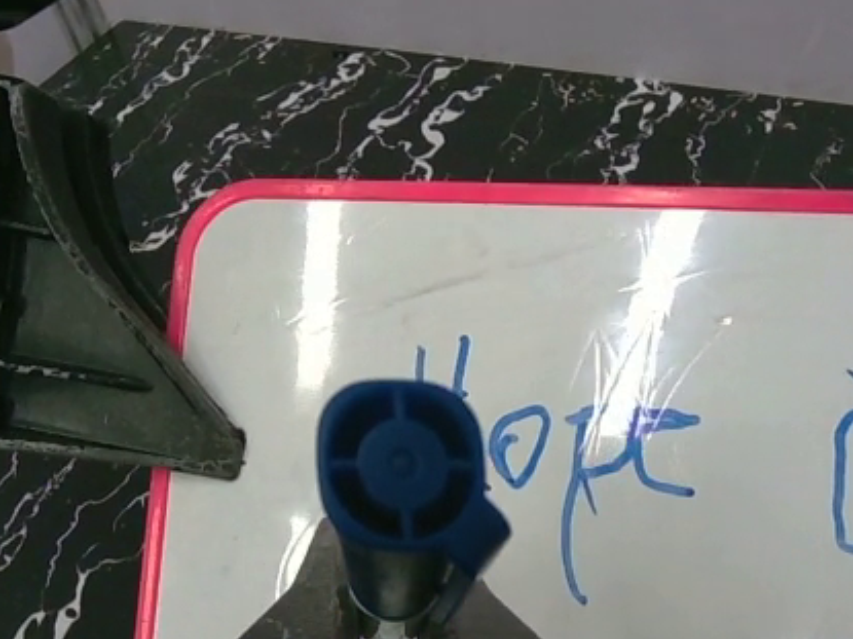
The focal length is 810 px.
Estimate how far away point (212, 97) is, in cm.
64.6
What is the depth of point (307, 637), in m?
0.088
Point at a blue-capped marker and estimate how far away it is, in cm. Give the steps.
Location: (403, 485)
Endpoints: (339, 535), (484, 492)
Span in the image = sqrt((484 - 339)^2 + (535 - 492)^2) = 151 px
True span ≈ 1.2 cm
Distance = focal length * true span / span in the image = 810 * 1.2 / 151 = 6.4 cm
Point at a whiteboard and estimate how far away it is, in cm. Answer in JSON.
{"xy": [763, 407], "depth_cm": 21.1}
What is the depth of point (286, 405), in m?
0.243
